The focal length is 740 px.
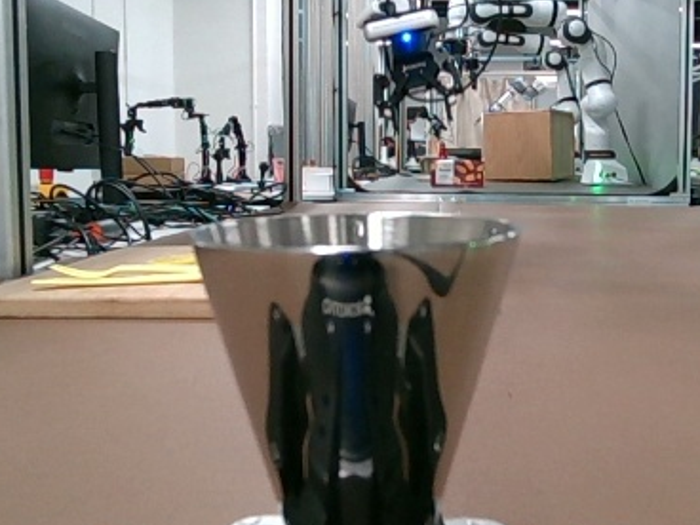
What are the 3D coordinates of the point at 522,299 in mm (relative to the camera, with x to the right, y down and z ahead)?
(157, 34, 661)

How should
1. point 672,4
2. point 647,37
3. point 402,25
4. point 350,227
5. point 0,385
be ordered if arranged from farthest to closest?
1. point 647,37
2. point 672,4
3. point 402,25
4. point 0,385
5. point 350,227

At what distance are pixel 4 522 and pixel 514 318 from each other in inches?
15.64

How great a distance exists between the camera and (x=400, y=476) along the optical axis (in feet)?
0.322

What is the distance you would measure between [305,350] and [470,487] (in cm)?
22.4

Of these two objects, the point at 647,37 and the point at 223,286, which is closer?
the point at 223,286

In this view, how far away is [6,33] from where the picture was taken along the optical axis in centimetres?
72.2

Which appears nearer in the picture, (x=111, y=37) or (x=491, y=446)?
(x=491, y=446)

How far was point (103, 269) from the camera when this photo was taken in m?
0.739

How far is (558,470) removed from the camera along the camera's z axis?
1.007 feet

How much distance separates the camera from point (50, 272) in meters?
0.698

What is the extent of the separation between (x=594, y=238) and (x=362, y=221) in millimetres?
1051

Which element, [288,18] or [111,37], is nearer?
[111,37]

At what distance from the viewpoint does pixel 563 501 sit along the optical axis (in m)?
0.280

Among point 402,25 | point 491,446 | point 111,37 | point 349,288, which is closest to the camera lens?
point 349,288

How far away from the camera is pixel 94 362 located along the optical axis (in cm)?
48.7

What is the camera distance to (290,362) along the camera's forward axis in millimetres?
94

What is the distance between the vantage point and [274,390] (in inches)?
3.81

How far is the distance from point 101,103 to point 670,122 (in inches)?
78.11

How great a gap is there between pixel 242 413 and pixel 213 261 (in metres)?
0.303

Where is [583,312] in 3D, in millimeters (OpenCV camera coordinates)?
(194, 42, 603)

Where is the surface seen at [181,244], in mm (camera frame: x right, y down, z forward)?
(-246, -28, 1117)
